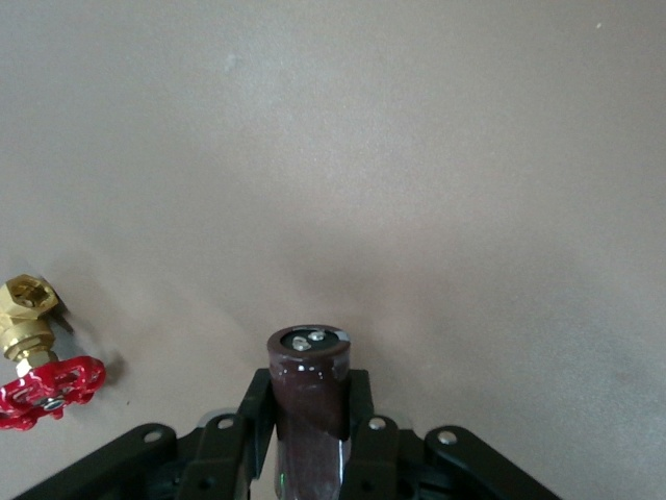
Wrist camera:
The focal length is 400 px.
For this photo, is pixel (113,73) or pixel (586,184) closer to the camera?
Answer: pixel (586,184)
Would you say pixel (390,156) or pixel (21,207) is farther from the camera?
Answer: pixel (21,207)
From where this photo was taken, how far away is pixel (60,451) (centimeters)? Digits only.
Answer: 23.7
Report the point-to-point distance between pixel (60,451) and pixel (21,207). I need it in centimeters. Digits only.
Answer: 14.4
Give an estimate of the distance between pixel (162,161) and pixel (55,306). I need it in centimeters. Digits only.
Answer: 10.7
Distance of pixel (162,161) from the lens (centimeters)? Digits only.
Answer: 20.8
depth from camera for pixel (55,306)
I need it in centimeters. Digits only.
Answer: 22.9
